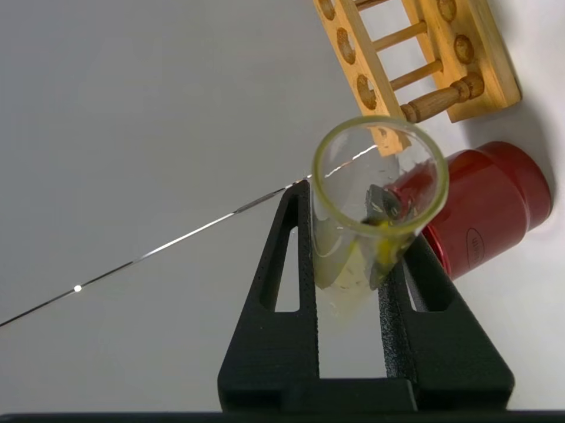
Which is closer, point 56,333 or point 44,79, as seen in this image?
point 44,79

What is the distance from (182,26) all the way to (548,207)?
0.392 metres

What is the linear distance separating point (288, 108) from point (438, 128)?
173 millimetres

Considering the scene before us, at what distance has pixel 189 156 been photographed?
0.433 metres

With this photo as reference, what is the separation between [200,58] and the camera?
42.3 cm

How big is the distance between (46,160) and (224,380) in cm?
43.6

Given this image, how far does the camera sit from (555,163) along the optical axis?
0.227 metres

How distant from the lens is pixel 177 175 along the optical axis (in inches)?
17.09

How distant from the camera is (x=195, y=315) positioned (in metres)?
0.452

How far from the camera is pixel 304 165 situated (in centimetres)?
44.3

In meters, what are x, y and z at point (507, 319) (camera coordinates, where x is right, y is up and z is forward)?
(0.234, -0.113, 0.379)

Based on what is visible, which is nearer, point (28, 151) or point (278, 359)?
point (278, 359)

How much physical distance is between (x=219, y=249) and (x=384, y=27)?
29.1 cm

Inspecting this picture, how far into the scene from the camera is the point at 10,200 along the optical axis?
0.423m

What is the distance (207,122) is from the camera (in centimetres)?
43.1

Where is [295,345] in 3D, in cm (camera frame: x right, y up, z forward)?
(0.3, -2.6, 7.5)

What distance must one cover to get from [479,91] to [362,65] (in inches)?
3.31

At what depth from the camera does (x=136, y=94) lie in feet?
1.384

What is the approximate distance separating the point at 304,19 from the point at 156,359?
42.9 cm

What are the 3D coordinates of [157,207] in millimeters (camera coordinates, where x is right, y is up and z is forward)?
(-139, 5, 436)

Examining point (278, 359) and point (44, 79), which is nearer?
point (278, 359)

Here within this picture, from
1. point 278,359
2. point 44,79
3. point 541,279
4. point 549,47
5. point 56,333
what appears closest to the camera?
point 278,359

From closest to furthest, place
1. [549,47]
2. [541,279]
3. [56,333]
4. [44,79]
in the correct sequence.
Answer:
[549,47] → [541,279] → [44,79] → [56,333]
